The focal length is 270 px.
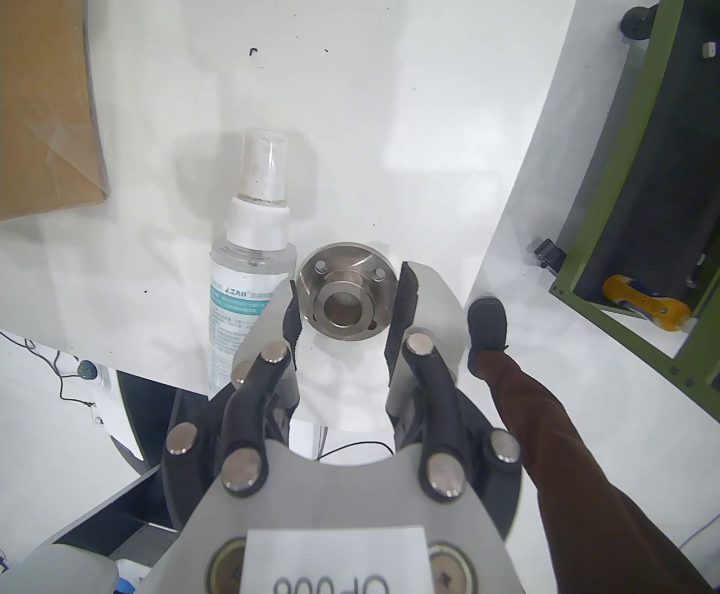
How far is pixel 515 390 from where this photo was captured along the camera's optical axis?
0.601 meters

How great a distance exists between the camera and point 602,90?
556mm

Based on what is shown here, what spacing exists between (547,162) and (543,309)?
403 millimetres

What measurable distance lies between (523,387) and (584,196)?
0.494m

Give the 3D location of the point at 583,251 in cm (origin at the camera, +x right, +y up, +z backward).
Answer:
(50.8, 7.8, -55.4)

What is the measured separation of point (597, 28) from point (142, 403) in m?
1.375

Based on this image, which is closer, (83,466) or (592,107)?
(592,107)

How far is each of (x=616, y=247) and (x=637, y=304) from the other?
13.8 centimetres

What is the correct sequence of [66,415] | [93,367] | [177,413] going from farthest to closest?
[66,415] → [177,413] → [93,367]

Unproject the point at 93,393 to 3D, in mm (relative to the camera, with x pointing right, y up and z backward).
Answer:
(-611, -253, -617)

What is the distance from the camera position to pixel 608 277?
0.601m

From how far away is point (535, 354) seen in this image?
81.6 cm

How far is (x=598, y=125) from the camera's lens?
1.909ft

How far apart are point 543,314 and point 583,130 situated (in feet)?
1.600

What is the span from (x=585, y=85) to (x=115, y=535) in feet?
4.714

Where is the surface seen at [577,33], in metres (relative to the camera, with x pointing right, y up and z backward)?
(0.512, 0.568, -0.523)

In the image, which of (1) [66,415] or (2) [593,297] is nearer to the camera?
(2) [593,297]

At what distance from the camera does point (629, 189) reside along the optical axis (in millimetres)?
529

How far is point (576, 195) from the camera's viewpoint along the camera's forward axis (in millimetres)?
639

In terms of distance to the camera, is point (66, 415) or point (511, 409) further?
point (66, 415)

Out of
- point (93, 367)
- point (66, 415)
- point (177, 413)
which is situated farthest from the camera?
point (66, 415)

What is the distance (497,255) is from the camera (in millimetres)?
719

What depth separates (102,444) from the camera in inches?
45.23
